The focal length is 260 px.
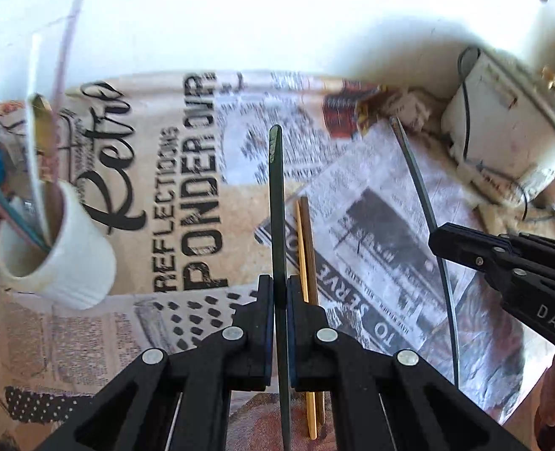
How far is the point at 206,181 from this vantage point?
269mm

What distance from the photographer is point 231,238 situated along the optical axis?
24.3cm

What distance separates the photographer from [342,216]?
273 millimetres

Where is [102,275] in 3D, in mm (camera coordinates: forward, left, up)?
(182, 149, -44)

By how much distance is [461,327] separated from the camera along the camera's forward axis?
231mm

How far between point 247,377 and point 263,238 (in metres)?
0.18

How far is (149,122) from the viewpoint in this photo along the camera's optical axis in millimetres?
298

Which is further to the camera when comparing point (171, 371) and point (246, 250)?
point (246, 250)

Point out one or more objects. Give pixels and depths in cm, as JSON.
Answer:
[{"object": "cup", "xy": [62, 251], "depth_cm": 12.2}, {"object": "white wall", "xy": [239, 10], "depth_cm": 22.9}]

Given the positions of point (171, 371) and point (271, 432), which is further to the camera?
point (271, 432)

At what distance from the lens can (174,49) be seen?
256mm

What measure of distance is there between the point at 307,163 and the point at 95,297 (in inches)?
10.56

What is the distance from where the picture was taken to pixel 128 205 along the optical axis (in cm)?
24.1

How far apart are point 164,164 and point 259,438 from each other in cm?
29.2

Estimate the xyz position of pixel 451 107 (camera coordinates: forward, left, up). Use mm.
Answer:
(352, -311, 208)

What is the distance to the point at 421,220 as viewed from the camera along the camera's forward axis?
29.0 cm

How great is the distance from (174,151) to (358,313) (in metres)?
0.27

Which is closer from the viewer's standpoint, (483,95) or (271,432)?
(271,432)
